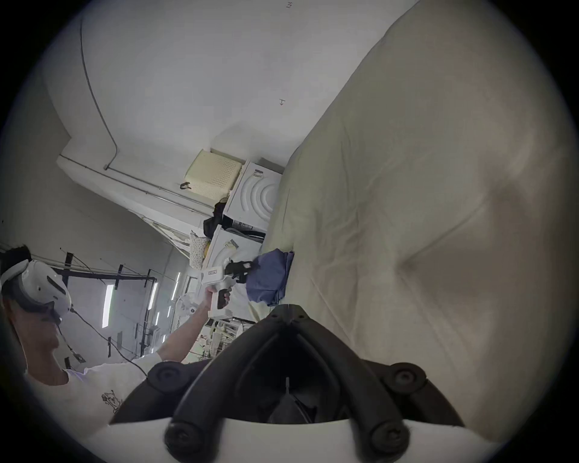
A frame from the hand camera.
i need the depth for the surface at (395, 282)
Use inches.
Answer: around 6.2 inches
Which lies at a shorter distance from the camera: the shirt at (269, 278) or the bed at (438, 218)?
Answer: the bed
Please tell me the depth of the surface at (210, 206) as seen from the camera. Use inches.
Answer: around 79.1 inches
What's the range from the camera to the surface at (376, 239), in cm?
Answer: around 20.8 centimeters
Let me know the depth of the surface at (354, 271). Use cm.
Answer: around 22.8 centimeters
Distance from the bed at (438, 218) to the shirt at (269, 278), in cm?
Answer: around 46.7 centimeters
